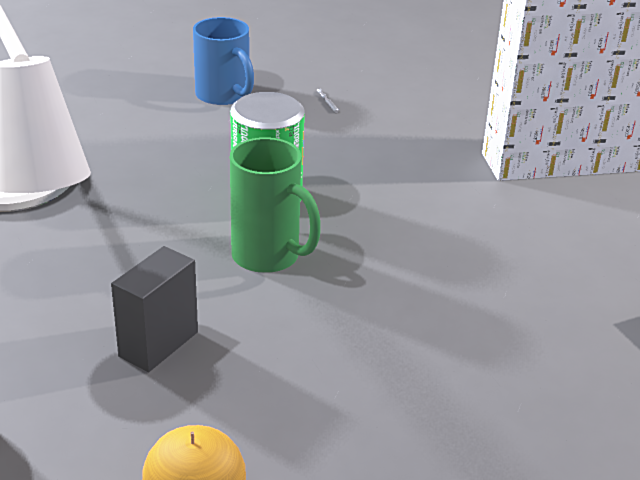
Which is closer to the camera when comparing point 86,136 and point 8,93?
point 8,93

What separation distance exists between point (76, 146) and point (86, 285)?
229 mm

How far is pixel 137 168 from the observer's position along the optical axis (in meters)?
1.163

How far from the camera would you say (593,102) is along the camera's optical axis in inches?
44.45

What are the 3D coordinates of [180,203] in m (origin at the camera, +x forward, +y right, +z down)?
(1.109, -0.146, -0.038)

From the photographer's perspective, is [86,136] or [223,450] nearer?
[223,450]

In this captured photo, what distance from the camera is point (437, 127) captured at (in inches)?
49.69

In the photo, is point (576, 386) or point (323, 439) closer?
point (323, 439)

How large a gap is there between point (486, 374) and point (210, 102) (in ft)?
1.805

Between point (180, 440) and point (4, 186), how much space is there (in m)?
0.228

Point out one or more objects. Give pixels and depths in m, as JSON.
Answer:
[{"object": "box", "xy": [155, 308], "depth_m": 0.869}]

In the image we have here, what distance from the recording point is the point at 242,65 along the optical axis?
4.178ft

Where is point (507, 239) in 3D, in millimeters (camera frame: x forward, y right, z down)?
(1076, 191, -1)

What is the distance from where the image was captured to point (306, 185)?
1.146m

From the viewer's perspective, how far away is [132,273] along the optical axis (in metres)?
0.874

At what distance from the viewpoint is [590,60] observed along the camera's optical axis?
1.098m

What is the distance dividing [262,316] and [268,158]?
15.7 centimetres

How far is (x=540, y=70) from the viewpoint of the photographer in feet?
3.593
